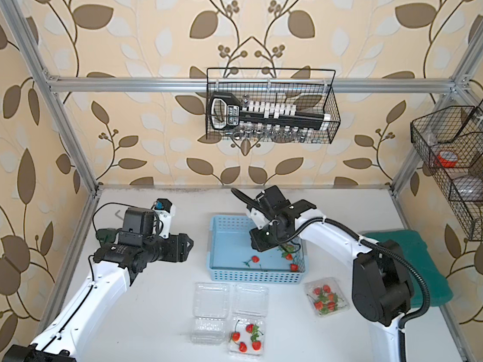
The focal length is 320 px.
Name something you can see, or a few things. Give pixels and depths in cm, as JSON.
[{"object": "packed red strawberries cluster", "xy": [326, 302], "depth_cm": 92.5}, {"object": "black socket set holder", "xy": [255, 120], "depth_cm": 86.7}, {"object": "red tape roll", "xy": [449, 164], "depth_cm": 84.2}, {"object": "clear lidded jar in basket", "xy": [461, 186], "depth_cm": 73.5}]
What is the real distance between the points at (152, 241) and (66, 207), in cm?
57.2
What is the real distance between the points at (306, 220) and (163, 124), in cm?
62.8
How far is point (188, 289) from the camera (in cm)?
95.0
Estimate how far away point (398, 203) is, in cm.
124.2
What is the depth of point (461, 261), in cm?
94.4
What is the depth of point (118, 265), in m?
0.562
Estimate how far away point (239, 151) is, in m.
1.153
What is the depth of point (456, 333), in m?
0.925
